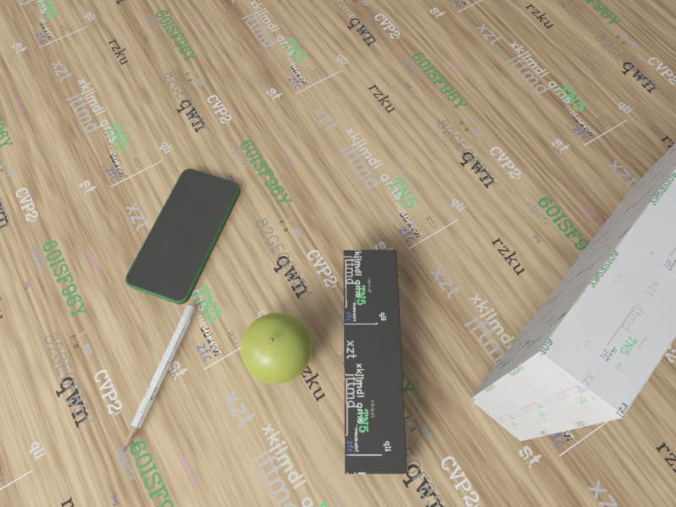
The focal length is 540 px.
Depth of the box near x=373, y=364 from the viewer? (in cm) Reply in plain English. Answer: The box near x=373, y=364 sits about 46.3 cm away.
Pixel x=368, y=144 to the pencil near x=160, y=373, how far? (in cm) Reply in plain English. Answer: It's about 31.8 cm.
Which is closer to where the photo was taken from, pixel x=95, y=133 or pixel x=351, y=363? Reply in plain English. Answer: It looks like pixel x=351, y=363 is nearer.
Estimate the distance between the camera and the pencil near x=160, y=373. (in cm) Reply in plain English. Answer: Somewhere near 49.3 cm.
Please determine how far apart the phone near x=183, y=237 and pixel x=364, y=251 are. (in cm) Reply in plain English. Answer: About 18.6 cm, straight-line.
